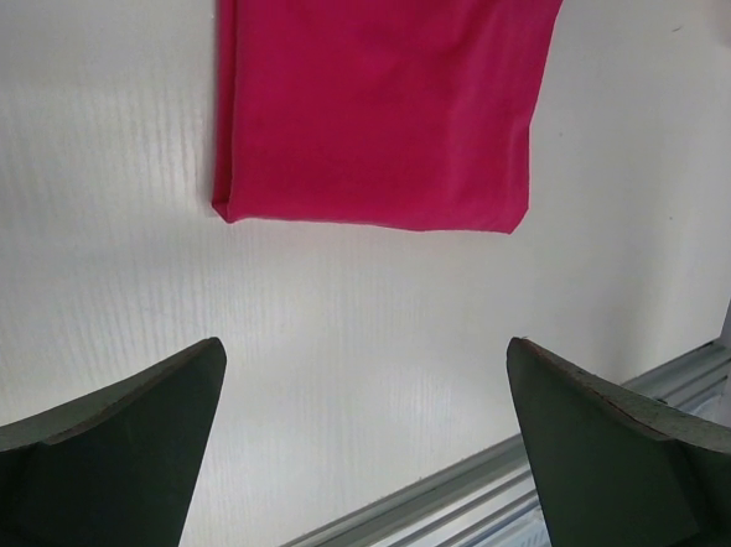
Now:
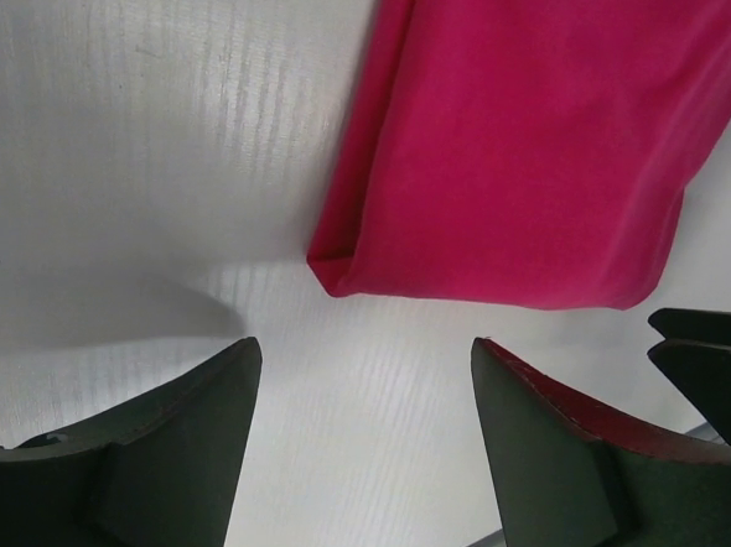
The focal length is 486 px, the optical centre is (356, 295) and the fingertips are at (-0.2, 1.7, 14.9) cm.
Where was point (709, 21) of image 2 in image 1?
out of view
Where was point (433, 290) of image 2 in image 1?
[302, 211]
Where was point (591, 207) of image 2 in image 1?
[418, 144]
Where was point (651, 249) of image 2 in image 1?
[500, 176]
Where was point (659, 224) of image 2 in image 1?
[502, 155]
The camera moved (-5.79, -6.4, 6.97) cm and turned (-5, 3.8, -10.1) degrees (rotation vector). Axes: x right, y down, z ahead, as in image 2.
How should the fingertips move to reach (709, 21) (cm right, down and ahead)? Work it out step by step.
Match in image 1: out of view, so can't triangulate
Estimated depth: about 17.8 cm
Right of the camera: about 13.4 cm
Down from the camera: about -10.4 cm
Offset = (right, down, depth) - fingertips = (13.4, -10.4, 17.8) - (-0.2, 1.7, 14.9) = (13.6, -12.1, 2.9) cm
If I closed now, would that point be between the fingertips? no
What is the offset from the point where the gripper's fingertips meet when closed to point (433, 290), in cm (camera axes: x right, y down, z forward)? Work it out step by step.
Match in image 1: (302, 211)
Lens distortion: small
Corrected for the turn = (302, 211) rotated by (5, -3.8, 10.1) degrees = (288, 154)
Parallax in x = 288 - 433 = -145 px
Pixels from centre = 288 - 356 = -68 px
Depth = (focal length * move right - pixels from centre * move ahead) / parallax = (486 * (-5.79) - (-68) * 6.97) / (-145) = (-2813.94 - (-473.96)) / (-145) = -2339.98 / (-145) = 16.1 cm
Right of the camera = (x - centre x) * depth / focal length = (433 - 356) * 16.1 / 486 = 2.6 cm
Down from the camera = (y - centre y) * depth / focal length = (290 - 295) * 16.1 / 486 = -0.2 cm
Offset = (right, down, depth) - fingertips = (2.6, -0.2, 16.1) - (-0.2, 1.7, 14.9) = (2.8, -1.9, 1.2) cm
If I closed now, would that point be between the fingertips? no
